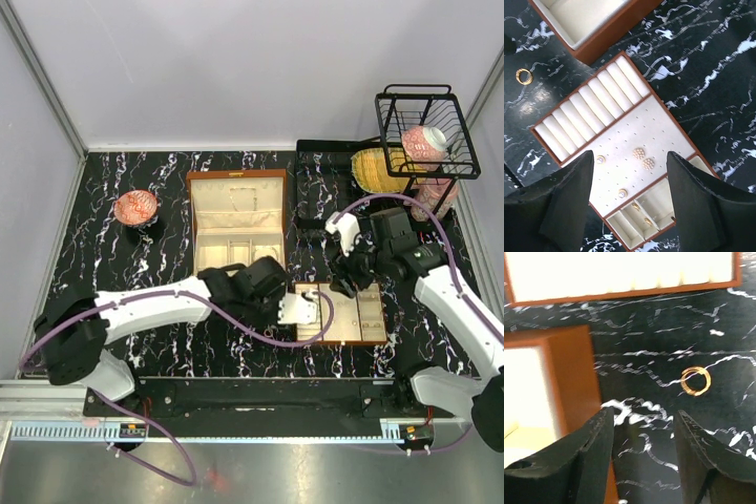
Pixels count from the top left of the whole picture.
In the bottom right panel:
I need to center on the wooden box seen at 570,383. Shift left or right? Left, that's it.
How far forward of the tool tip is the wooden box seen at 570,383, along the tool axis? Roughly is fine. About 0.04m.
